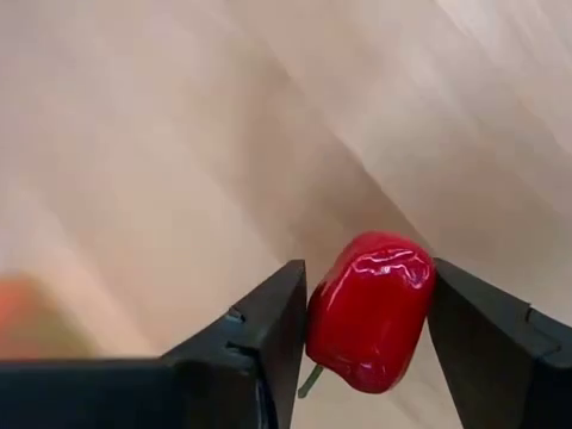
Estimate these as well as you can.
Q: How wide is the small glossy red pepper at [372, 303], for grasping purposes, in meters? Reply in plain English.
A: The small glossy red pepper at [372, 303] is approximately 0.028 meters in width.
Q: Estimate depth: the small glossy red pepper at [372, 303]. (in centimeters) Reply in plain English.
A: The small glossy red pepper at [372, 303] sits 9.1 centimeters from the camera.
